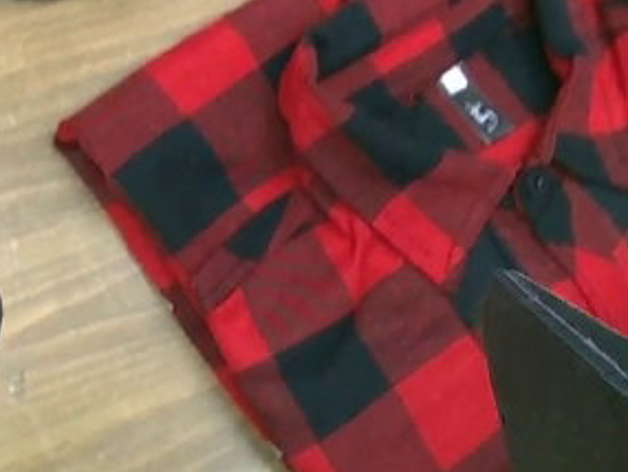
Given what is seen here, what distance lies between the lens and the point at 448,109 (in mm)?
370

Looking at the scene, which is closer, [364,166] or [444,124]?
[364,166]

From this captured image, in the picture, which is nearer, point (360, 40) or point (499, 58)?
point (360, 40)

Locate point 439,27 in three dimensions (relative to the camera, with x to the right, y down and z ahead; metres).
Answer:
(0.054, -0.091, 0.374)

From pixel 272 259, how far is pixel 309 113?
0.190ft

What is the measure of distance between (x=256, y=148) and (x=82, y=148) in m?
0.069

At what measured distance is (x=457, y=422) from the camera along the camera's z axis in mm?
345

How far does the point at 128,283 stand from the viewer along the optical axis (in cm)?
33.6

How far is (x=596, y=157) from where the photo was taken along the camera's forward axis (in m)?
0.382

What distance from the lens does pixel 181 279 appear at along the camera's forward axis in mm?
327

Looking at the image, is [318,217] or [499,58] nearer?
[318,217]

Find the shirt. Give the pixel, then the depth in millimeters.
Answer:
[446,199], 351 millimeters

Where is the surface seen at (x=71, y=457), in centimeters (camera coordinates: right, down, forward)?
(-9.0, 8.2, 31.9)

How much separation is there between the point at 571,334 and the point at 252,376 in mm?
219

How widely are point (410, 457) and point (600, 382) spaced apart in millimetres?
247

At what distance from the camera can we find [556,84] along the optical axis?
0.391 meters

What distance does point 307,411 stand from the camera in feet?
1.071

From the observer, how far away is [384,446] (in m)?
0.335
